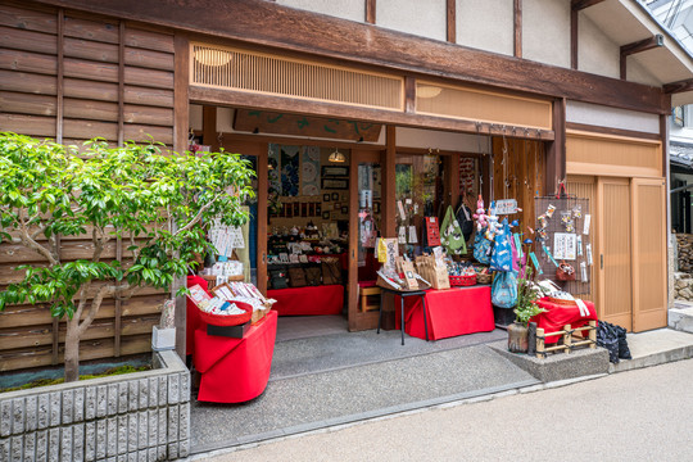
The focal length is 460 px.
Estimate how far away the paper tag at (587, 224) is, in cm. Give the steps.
Edges: (587, 213), (585, 235)
Actual size ≈ 30.8 cm
Apparent size = √((587 − 585)² + (235 − 213)²) = 22 px
Depth = focal length × actual size ÷ apparent size = 460 × 30.8 ÷ 22 = 644.0 cm
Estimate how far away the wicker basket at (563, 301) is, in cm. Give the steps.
Edges: (548, 299), (575, 303)
Actual size ≈ 35.5 cm
Apparent size = √((575 − 548)² + (303 − 299)²) = 27 px
Depth = focal length × actual size ÷ apparent size = 460 × 35.5 ÷ 27 = 604.8 cm
